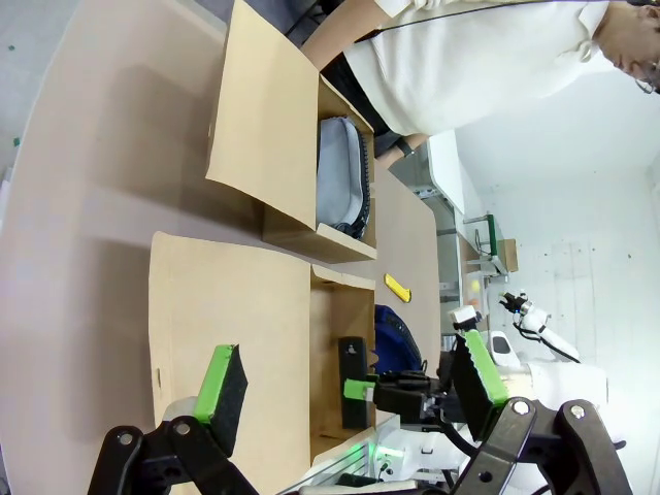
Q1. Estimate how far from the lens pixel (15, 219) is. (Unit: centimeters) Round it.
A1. Around 23 centimeters.

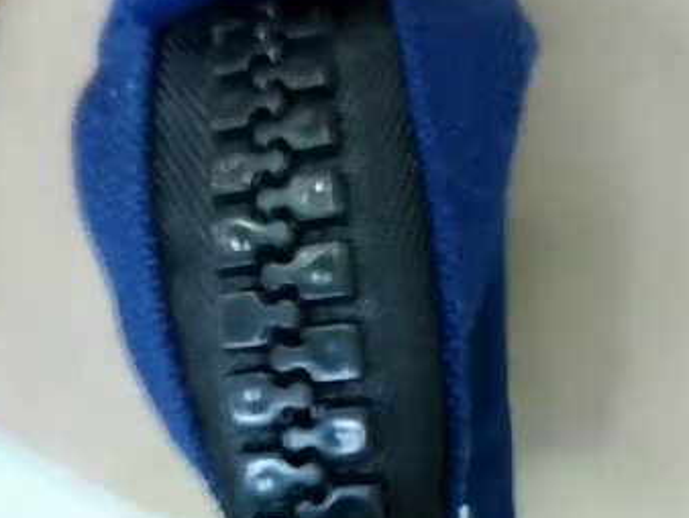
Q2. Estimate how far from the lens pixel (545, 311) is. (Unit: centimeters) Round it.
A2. Around 21 centimeters.

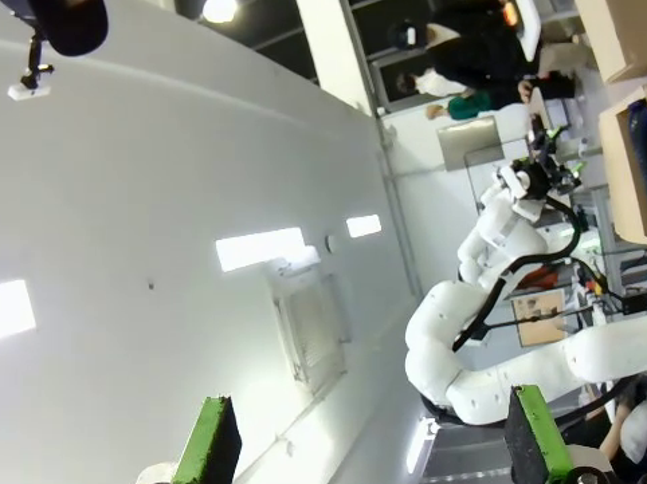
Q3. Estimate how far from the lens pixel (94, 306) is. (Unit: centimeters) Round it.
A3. Around 174 centimeters.

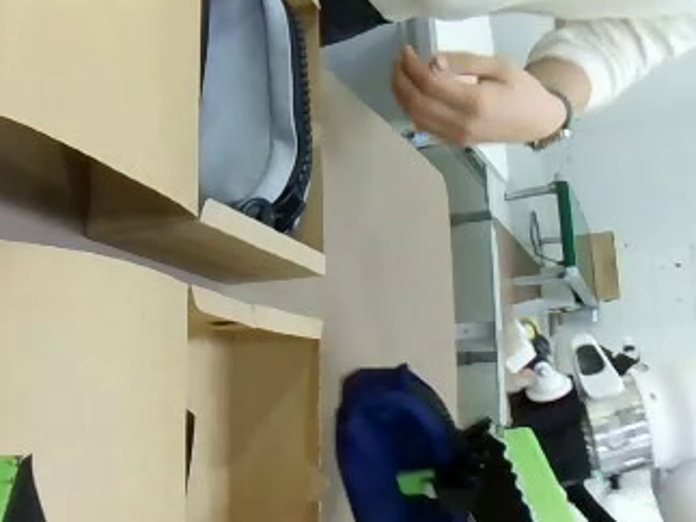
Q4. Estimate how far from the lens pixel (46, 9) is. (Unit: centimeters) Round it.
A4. Around 31 centimeters.

